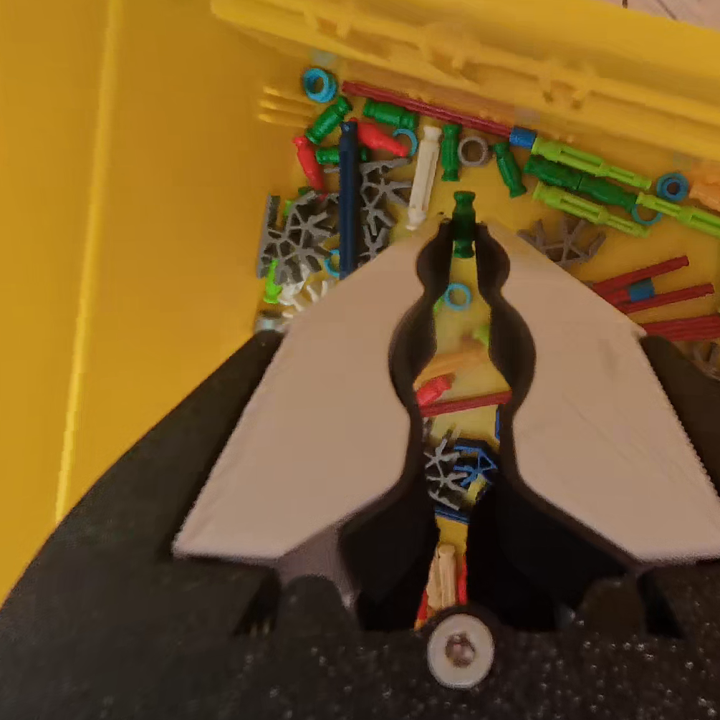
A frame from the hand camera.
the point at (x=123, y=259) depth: 0.15 meters
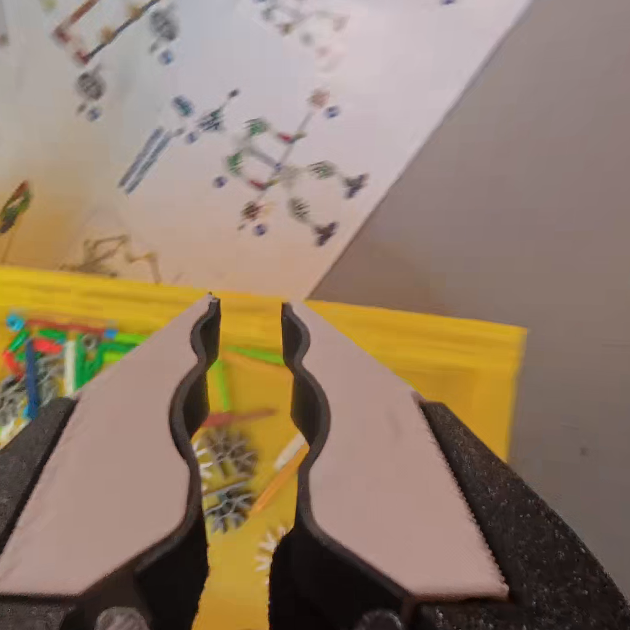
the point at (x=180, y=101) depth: 0.30 meters
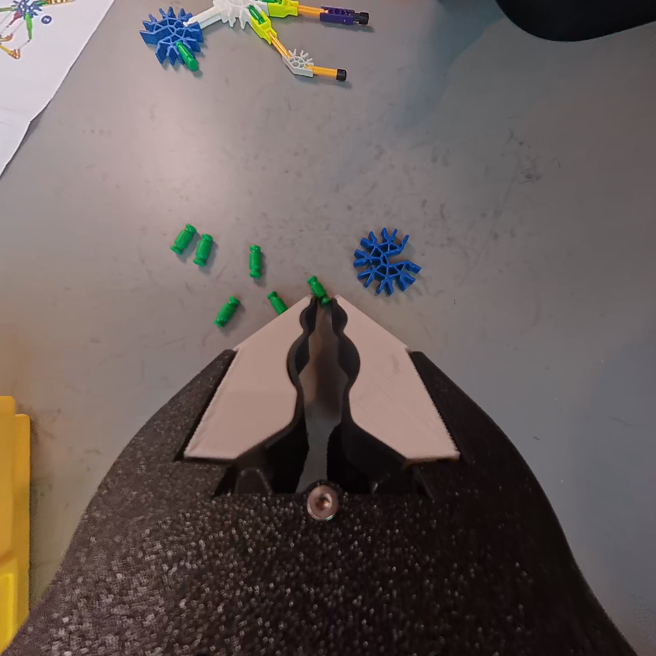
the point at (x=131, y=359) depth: 0.15 meters
